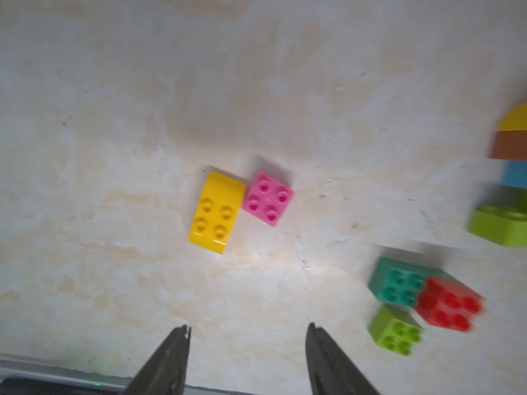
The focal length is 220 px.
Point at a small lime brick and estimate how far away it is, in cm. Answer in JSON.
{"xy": [396, 331], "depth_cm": 19.9}
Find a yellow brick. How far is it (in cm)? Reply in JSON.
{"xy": [222, 198], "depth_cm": 17.5}
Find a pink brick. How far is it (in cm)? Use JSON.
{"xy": [268, 198], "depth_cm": 17.4}
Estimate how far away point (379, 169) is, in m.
0.181
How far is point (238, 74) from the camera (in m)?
0.164
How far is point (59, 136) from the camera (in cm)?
18.1
